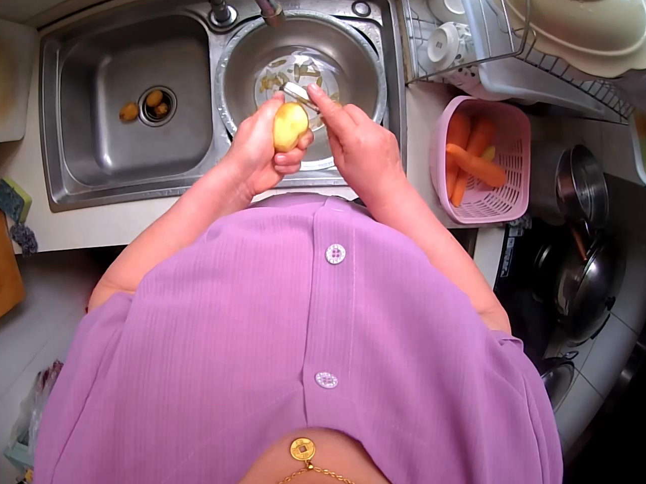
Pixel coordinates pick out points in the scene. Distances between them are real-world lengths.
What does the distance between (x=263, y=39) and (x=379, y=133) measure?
1.207ft

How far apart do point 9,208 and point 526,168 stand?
1.118 metres

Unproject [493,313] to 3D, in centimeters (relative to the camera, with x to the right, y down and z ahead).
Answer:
(21.8, 8.5, 33.6)

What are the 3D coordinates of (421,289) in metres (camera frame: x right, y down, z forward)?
(0.069, 0.032, 0.205)

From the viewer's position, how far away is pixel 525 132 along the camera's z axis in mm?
513

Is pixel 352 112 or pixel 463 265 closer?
pixel 352 112

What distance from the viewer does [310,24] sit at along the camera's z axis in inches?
19.69

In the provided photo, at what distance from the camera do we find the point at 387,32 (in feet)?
1.658

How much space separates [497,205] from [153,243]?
653mm

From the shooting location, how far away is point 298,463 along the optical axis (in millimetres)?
140

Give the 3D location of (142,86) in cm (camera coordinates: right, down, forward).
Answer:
(-43.2, -40.3, 60.5)

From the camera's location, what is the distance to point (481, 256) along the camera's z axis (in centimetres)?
69.6

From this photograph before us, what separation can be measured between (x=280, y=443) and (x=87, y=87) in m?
0.813

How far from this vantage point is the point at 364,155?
30.8 cm

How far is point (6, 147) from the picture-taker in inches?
14.95

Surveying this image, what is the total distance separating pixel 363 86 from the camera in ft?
1.921

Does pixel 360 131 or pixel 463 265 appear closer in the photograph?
pixel 360 131

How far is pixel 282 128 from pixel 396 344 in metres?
0.238

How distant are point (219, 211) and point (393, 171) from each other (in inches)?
7.67

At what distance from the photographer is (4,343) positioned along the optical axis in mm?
448
